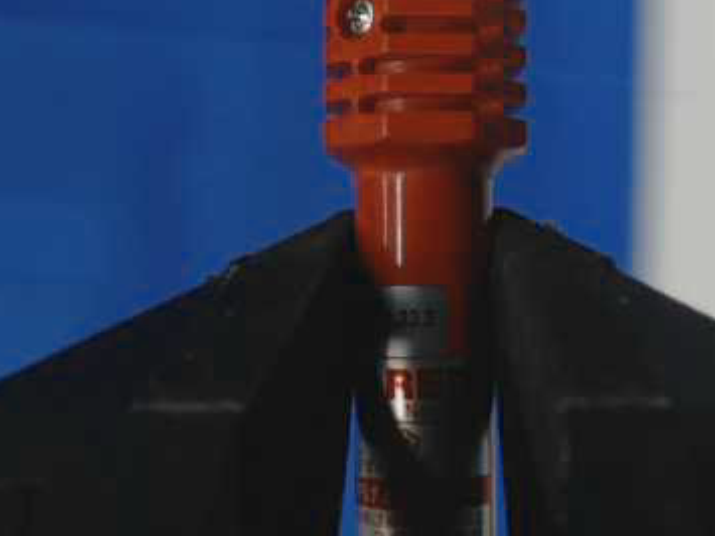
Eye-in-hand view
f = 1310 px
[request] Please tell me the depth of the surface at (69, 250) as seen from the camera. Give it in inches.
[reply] 11.7 inches.
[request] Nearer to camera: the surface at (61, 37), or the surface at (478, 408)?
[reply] The surface at (478, 408).
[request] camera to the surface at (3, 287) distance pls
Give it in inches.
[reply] 11.6 inches.
